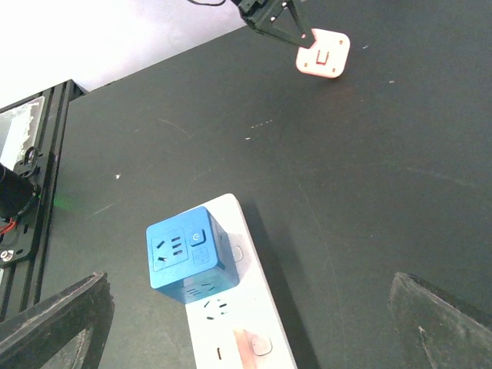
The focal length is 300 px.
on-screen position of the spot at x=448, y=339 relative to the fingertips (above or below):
Below.
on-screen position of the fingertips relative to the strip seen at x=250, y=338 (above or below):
Above.
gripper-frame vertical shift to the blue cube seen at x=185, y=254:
0.086 m down.
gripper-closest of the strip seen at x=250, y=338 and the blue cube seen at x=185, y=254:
The blue cube.
